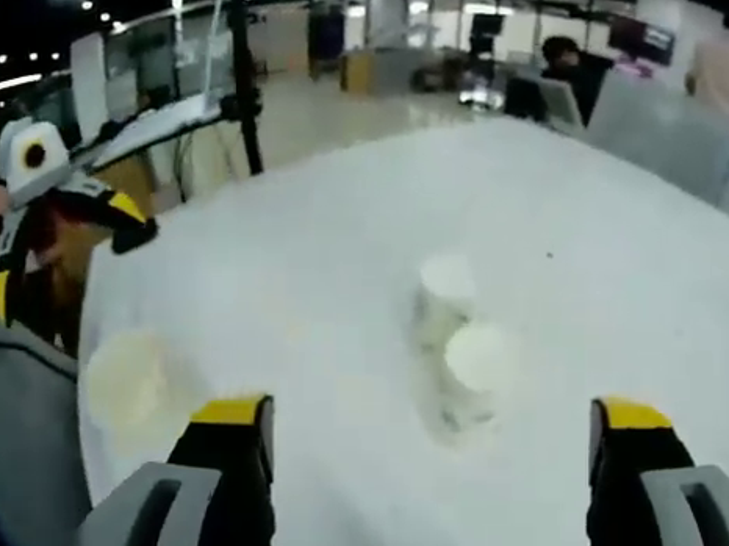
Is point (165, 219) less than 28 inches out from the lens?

yes

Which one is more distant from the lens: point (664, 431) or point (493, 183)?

point (493, 183)

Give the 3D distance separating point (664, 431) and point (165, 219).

approximately 26.2 inches

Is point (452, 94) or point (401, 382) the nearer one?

point (401, 382)

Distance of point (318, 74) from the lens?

approximately 191.5 inches

